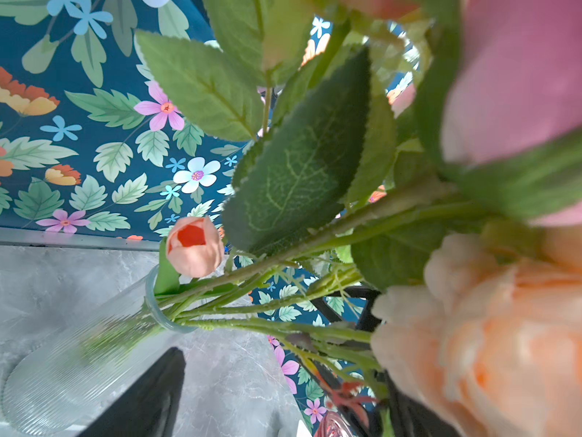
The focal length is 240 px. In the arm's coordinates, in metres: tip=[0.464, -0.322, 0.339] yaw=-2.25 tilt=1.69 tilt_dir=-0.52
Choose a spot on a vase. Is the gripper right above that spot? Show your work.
Vase: at (83, 359)
Going straight down, the gripper lands: below the image
Error right in the image: about -0.037 m
Error up in the image: about 0.108 m
Image right, in the arm's axes = (cos(yaw), sin(yaw)) = (cos(-2.25), sin(-2.25)) = (-0.628, -0.778)
Image up, in the arm's axes = (-sin(yaw), cos(yaw)) = (0.778, -0.628)
Move = error right * image right + error up * image up = -0.037 * (-0.628, -0.778) + 0.108 * (0.778, -0.628) = (0.107, -0.039) m
Goal = tip + move = (0.464, -0.322) + (0.107, -0.039) = (0.571, -0.361) m
Length of the move = sqrt(0.107^2 + (-0.039)^2) = 0.114 m
Lined up (within 0.02 m)? 0.114 >= 0.02, so no
